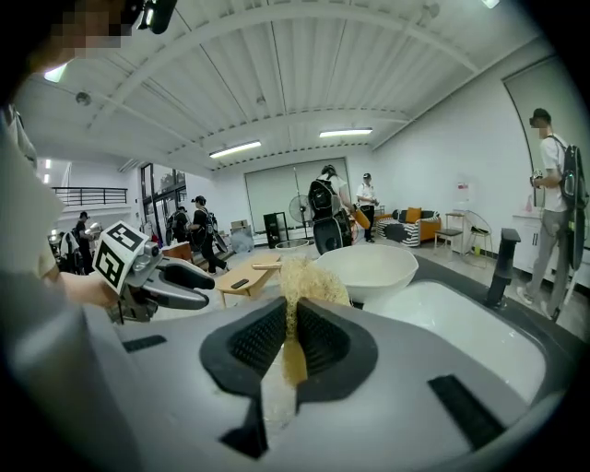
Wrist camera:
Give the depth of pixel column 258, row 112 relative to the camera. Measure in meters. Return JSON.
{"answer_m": 2.097}
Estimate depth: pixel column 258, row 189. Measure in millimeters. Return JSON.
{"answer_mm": 4780}
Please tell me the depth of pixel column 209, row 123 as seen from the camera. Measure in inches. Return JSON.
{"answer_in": 81.4}
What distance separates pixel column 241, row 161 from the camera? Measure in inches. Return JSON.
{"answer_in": 174.2}
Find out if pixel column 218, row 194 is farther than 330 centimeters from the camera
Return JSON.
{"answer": true}
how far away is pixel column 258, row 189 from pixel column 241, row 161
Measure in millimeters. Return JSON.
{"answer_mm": 1167}
